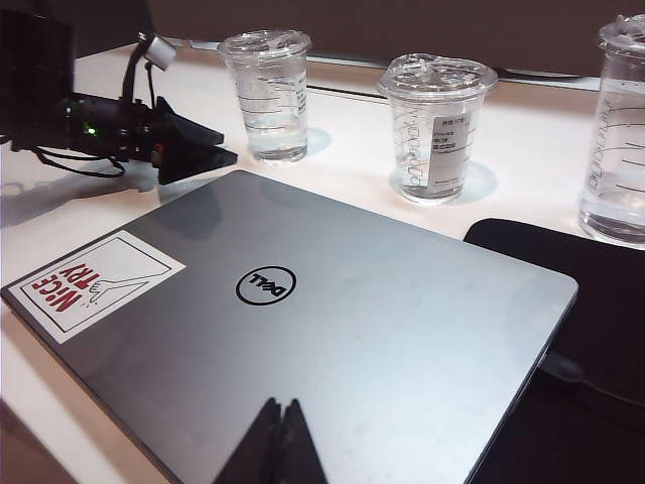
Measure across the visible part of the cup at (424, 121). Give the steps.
Real span ≈ 11.9 cm
Edge pixels: (402, 192), (445, 57)
Span in pixels = sqrt((445 - 402)^2 + (192 - 57)^2) = 142 px
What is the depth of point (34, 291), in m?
0.317
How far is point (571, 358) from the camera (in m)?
0.253
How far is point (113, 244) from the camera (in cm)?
35.8
